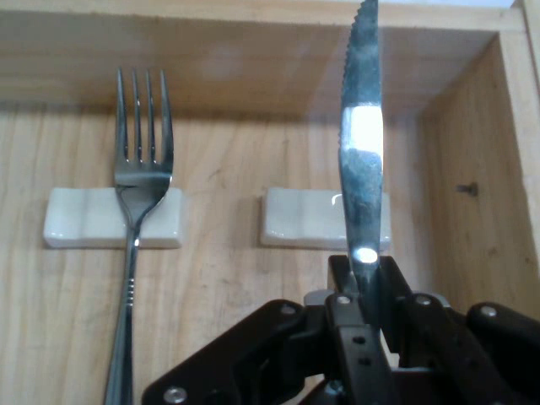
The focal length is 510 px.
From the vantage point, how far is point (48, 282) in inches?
11.43

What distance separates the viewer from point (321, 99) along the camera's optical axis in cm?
32.3

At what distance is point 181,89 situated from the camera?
313mm

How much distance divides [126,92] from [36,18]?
62mm

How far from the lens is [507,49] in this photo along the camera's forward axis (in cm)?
25.6

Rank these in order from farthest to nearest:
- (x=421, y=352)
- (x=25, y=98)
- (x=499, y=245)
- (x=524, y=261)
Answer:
(x=25, y=98)
(x=499, y=245)
(x=524, y=261)
(x=421, y=352)

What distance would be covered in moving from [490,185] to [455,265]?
0.056m

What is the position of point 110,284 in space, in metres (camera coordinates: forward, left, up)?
(0.291, 0.091, -0.047)

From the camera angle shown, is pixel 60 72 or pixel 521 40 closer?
pixel 521 40

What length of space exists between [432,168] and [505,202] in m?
0.084

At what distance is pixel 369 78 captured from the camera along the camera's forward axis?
0.172 m

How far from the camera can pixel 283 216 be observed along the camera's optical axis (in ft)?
0.966

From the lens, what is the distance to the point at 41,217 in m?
0.304

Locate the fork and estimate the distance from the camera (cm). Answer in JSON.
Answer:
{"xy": [138, 169], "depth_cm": 29.2}

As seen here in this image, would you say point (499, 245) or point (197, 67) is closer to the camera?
point (499, 245)

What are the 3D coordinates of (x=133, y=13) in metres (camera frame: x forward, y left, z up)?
(0.255, 0.068, 0.094)

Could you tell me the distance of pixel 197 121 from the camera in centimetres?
33.4

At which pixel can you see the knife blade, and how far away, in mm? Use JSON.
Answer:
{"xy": [360, 152], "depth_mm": 173}

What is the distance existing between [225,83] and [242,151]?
0.147 feet
